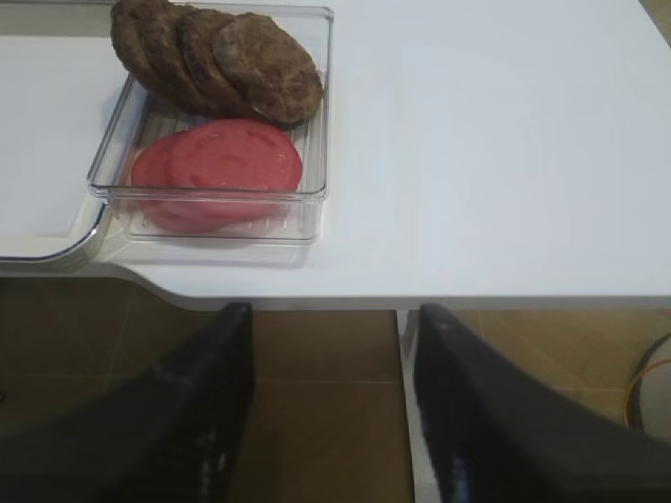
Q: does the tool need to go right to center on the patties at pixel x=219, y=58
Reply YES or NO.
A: NO
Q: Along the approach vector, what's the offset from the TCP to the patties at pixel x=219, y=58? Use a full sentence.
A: The forward offset of the patties at pixel x=219, y=58 from the gripper's fingertips along the gripper's pointing direction is 25.0 centimeters.
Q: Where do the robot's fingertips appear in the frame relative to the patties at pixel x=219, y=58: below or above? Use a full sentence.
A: The robot's fingertips appear below the patties at pixel x=219, y=58 in the frame.
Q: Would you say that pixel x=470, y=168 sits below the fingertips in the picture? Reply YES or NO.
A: NO.
